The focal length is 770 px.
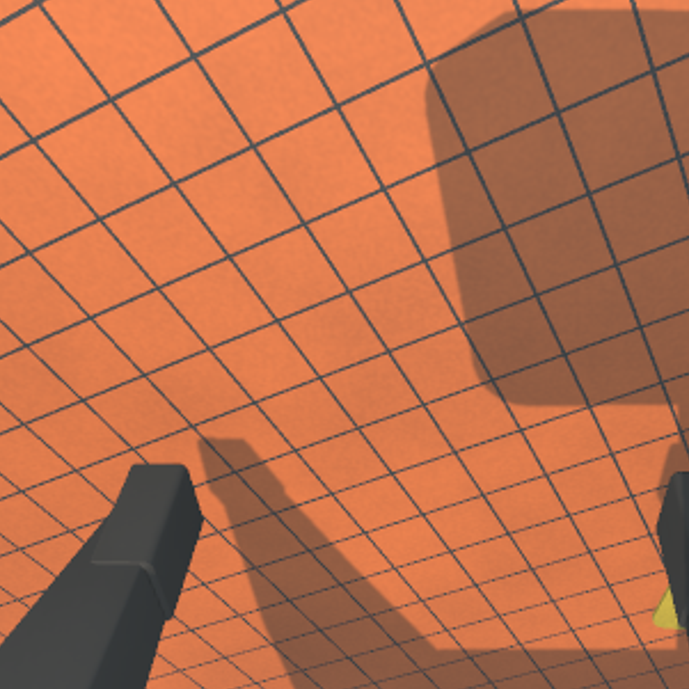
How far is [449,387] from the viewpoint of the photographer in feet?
0.350

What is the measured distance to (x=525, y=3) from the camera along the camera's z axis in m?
0.075

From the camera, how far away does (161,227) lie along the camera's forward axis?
9.6 centimetres

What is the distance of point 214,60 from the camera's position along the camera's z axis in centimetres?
8.3
